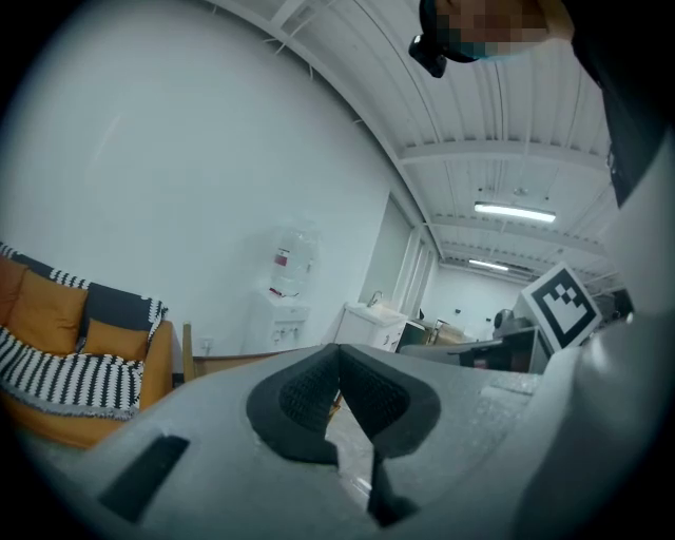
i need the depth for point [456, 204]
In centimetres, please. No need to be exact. 262 centimetres
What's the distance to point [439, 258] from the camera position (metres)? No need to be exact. 5.44 metres
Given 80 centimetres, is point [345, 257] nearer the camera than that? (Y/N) N
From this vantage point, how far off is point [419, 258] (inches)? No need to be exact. 161 inches
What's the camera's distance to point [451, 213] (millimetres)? 3036 millimetres
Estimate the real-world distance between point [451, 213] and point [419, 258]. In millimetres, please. 1469 millimetres
